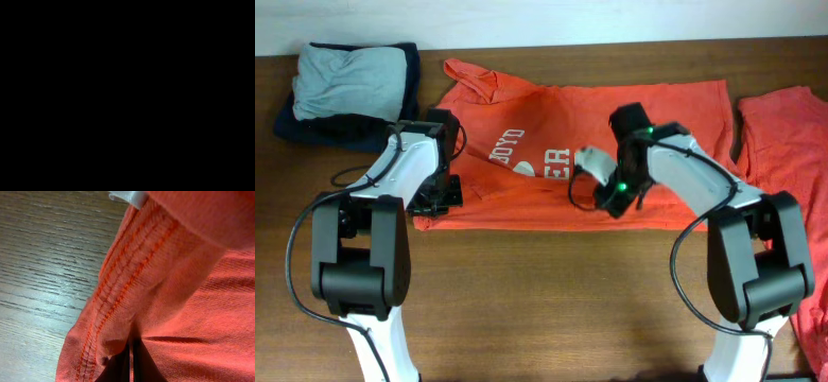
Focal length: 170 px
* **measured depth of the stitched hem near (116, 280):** 2.9 in
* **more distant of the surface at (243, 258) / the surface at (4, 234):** The surface at (4, 234)
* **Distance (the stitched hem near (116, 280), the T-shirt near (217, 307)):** 1.8 in
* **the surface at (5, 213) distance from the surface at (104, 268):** 2.0 in
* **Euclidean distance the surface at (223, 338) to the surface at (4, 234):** 4.7 in
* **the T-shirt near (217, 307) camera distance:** 2.9 in
